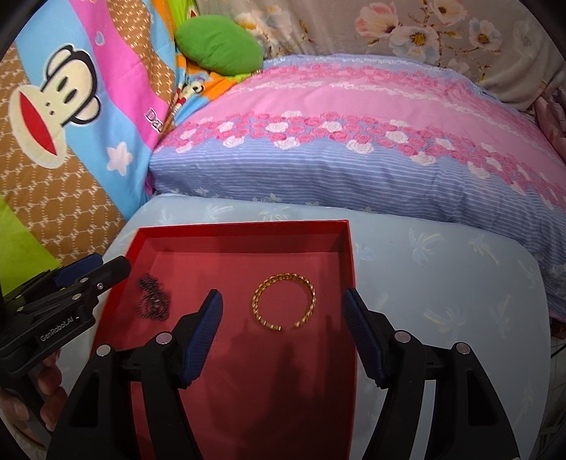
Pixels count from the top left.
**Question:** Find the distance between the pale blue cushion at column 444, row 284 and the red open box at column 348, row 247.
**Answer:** The Euclidean distance from the pale blue cushion at column 444, row 284 to the red open box at column 348, row 247 measures 0.117 m.

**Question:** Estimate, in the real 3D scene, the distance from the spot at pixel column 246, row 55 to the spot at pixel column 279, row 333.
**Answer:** The spot at pixel column 279, row 333 lies at a distance from the spot at pixel column 246, row 55 of about 0.831 m.

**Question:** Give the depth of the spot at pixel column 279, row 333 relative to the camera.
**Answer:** The distance between the lens and the spot at pixel column 279, row 333 is 0.184 m.

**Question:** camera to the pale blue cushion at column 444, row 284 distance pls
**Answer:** From the lens, the pale blue cushion at column 444, row 284 is about 0.179 m away.

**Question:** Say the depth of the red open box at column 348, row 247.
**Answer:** Seen from the camera, the red open box at column 348, row 247 lies at a depth of 0.177 m.

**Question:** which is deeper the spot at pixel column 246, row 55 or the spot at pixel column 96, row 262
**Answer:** Between the spot at pixel column 246, row 55 and the spot at pixel column 96, row 262, the object deeper in the scene is the spot at pixel column 246, row 55.

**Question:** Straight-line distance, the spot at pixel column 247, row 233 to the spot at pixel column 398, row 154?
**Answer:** Measured in 3D, the distance from the spot at pixel column 247, row 233 to the spot at pixel column 398, row 154 is 0.227 m.

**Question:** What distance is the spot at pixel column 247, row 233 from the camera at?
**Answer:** Seen from the camera, the spot at pixel column 247, row 233 lies at a depth of 0.217 m.

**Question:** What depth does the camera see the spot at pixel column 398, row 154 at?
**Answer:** The camera sees the spot at pixel column 398, row 154 at a depth of 0.268 m.

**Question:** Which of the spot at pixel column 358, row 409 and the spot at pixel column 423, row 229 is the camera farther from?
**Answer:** For the spot at pixel column 358, row 409 versus the spot at pixel column 423, row 229, the deeper object is the spot at pixel column 423, row 229.

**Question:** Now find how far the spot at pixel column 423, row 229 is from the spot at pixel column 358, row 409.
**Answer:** The direct distance between the spot at pixel column 358, row 409 and the spot at pixel column 423, row 229 works out to 0.200 m.

